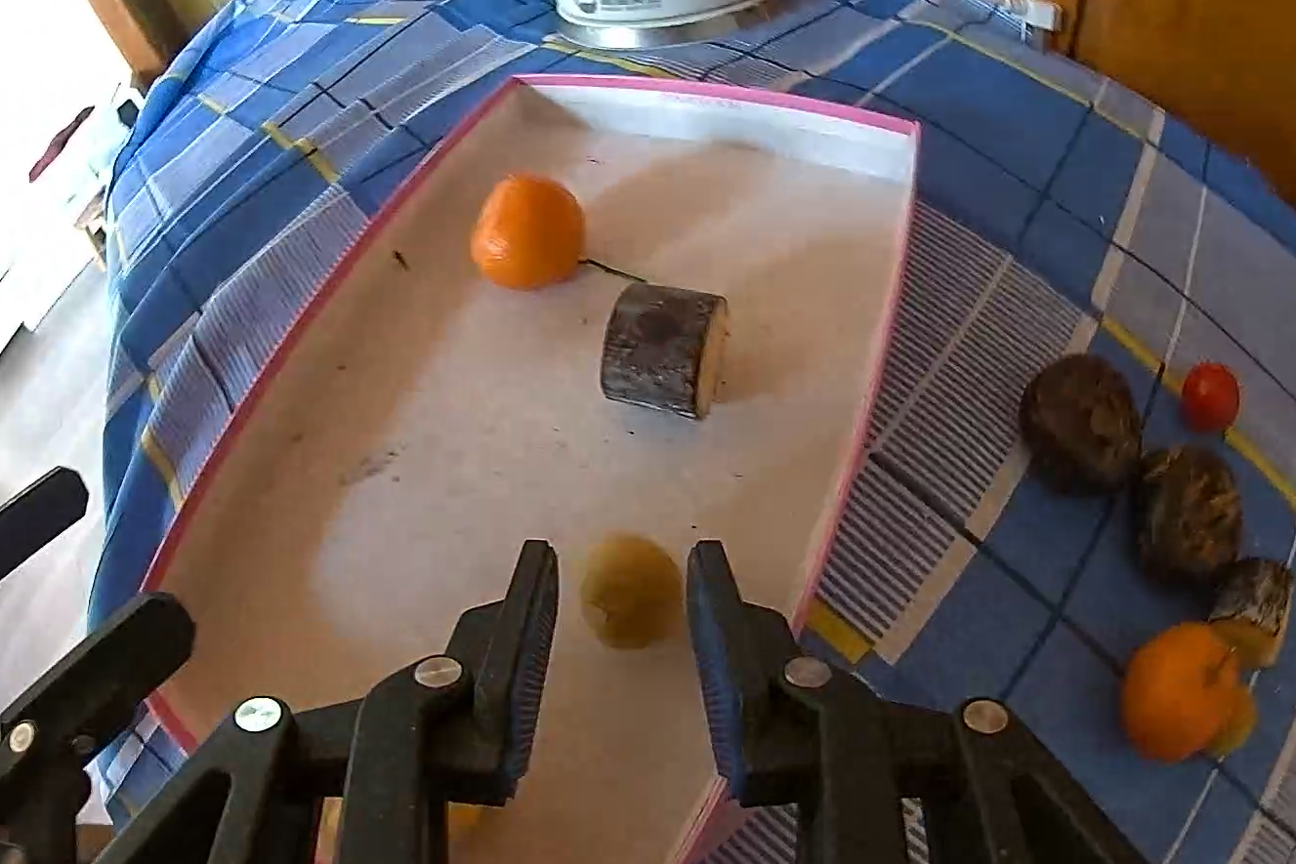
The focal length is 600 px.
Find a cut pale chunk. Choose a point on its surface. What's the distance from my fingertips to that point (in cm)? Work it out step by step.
Where the fingertips would meet: at (626, 563), depth: about 12.9 cm
Cut pale chunk: at (663, 344), depth: about 15.4 cm
Ahead = object depth - fingertip depth = 15.4 - 12.9 = 2.5 cm
Right of the fingertips: about 1.0 cm
Down from the fingertips: about -5.0 cm
Straight-line distance = sqrt(ahead^2 + right^2 + down^2) = sqrt(2.5^2 + 1.0^2 + (-5.0)^2) = 5.7 cm
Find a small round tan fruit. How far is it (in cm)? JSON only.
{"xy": [631, 591], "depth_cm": 14.2}
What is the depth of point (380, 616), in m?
0.165
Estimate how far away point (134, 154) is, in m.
0.503
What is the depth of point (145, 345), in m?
0.259
